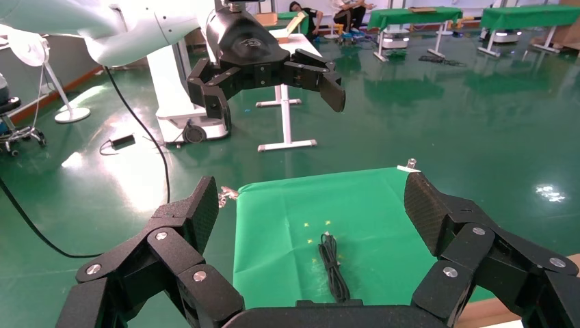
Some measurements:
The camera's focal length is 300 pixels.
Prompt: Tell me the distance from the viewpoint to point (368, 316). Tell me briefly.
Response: Approximately 6.7 centimeters.

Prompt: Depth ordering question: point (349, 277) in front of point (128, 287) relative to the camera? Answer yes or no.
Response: no

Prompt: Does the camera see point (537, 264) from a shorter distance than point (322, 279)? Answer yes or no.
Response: yes

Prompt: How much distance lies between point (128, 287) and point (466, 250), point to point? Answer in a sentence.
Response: I'd say 10.5 centimeters.

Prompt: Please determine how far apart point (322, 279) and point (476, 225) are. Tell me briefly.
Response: Just about 57.0 centimeters.

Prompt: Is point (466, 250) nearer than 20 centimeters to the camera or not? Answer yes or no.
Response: yes

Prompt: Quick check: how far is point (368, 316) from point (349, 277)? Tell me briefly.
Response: 61.2 centimeters

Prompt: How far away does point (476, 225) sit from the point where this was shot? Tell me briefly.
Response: 10.4 centimeters.

